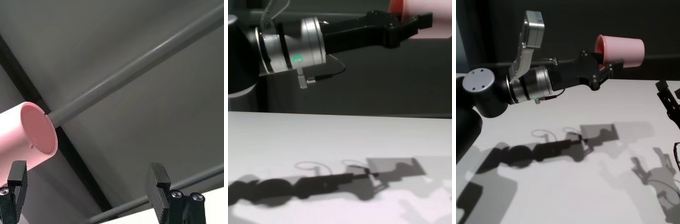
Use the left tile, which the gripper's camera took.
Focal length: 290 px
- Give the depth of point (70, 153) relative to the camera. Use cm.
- 110.1 cm
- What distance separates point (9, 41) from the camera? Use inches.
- 39.3 in
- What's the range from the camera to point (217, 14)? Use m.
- 0.654 m
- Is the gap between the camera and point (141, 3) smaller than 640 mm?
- no
